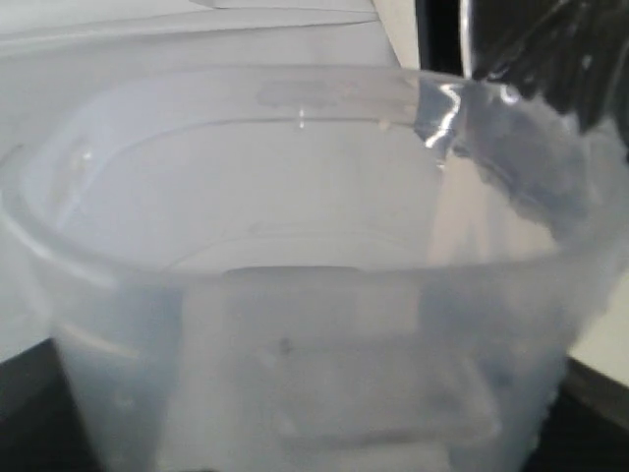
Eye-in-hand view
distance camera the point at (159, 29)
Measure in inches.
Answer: 37.9
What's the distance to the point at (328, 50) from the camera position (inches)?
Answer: 35.5
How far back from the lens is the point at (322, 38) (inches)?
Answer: 36.5
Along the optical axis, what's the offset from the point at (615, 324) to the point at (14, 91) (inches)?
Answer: 21.5
